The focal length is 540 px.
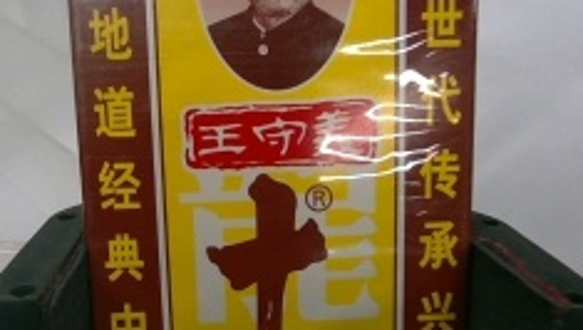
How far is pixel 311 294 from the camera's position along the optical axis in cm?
7.7

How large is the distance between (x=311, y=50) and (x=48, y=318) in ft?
0.156

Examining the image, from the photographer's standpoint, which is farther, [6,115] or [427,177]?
[6,115]

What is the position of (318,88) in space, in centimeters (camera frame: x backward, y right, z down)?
(-7.4, 0.3, -1.0)

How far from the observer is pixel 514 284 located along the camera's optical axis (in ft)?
0.239

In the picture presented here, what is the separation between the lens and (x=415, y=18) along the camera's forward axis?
7.5 centimetres

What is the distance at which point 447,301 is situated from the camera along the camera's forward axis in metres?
0.080

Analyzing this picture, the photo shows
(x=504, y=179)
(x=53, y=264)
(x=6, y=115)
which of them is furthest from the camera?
(x=504, y=179)

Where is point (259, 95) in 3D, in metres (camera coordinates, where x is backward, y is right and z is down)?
(-0.073, -0.005, -0.009)

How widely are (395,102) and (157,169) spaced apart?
1.31 inches

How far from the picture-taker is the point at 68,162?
0.157m

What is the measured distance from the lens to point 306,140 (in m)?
0.075

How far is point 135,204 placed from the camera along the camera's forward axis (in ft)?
0.238

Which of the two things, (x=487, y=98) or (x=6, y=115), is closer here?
(x=6, y=115)

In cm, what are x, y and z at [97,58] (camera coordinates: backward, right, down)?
(-7.0, -2.6, -1.4)

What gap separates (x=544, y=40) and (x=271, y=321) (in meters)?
0.321

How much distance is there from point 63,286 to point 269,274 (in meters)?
0.028

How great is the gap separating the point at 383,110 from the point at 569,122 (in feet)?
0.807

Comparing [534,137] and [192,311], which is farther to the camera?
[534,137]

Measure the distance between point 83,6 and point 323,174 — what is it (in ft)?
0.128

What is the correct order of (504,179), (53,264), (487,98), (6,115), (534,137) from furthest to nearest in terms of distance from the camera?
(487,98), (534,137), (504,179), (6,115), (53,264)

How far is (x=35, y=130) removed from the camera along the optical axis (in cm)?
16.4

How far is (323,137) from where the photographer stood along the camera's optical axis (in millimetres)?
75
